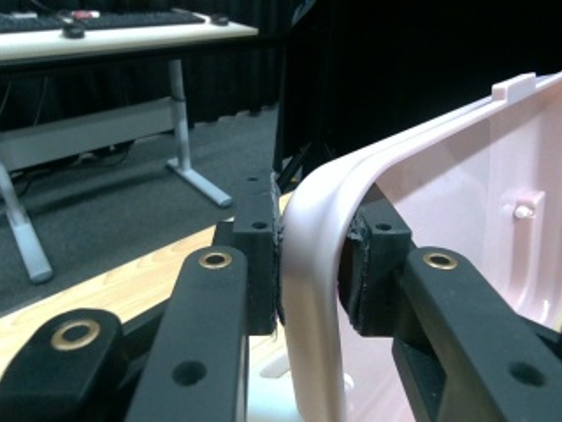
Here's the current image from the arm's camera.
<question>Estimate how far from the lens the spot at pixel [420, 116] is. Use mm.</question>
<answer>The spot at pixel [420, 116] sits about 1196 mm away.</answer>
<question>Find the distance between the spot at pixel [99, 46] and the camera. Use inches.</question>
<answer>That's 38.7 in.</answer>
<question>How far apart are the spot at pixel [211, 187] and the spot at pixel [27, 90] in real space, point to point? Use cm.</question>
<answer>My estimate is 88.7 cm.</answer>
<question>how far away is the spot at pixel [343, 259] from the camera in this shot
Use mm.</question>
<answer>About 96 mm from the camera.</answer>
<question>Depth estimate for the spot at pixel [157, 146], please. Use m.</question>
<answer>About 2.199 m from the camera.</answer>
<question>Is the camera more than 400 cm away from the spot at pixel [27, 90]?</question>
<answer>No</answer>
